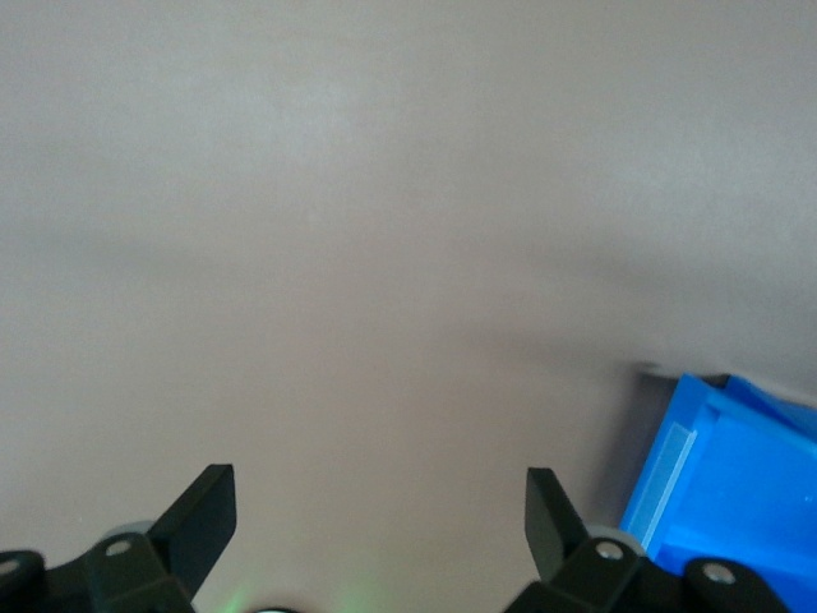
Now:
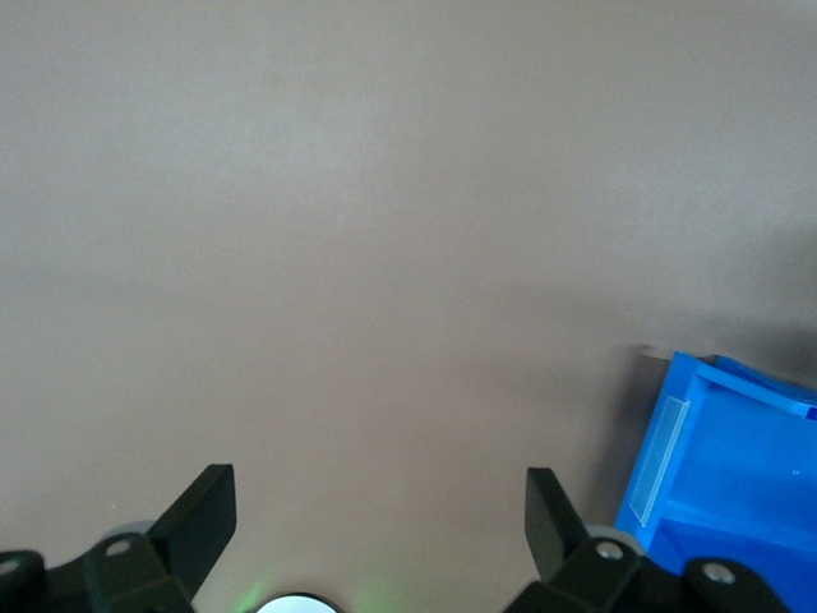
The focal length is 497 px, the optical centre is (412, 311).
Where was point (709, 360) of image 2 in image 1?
[719, 382]
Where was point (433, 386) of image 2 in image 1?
[416, 403]
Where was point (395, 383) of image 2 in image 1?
[375, 400]
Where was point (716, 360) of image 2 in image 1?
[727, 382]
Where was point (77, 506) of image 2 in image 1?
[46, 518]
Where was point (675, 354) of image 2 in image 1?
[683, 376]
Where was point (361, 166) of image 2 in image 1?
[335, 163]
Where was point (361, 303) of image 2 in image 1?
[337, 314]
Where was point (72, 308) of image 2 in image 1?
[26, 315]
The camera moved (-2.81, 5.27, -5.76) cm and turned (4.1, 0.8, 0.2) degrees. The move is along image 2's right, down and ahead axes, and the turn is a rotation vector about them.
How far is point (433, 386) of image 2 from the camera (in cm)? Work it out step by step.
Same point in image 1: (416, 403)
Lens distortion: small
With the camera's turn undone = (416, 403) rotated by (-4.1, -0.8, -0.2) degrees = (409, 440)
Disparity in y = 440 - 386 = 54 px
Pixels from centre = 440 - 311 = 129 px
Depth = (focal length * move down - pixels from centre * move ahead) / disparity = (497 * 5.27 - 129 * (-5.76)) / 54 = (2619.19 - (-743.04)) / 54 = 3362.23 / 54 = 62.3 cm
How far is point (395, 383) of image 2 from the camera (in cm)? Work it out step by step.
Same point in image 1: (375, 400)
Lens distortion: small
With the camera's turn undone = (375, 400) rotated by (-4.1, -0.8, -0.2) degrees = (368, 438)
Disparity in y = 438 - 383 = 55 px
Pixels from centre = 438 - 311 = 127 px
Depth = (focal length * move down - pixels from centre * move ahead) / disparity = (497 * 5.27 - 127 * (-5.76)) / 55 = (2619.19 - (-731.52)) / 55 = 3350.71 / 55 = 60.9 cm
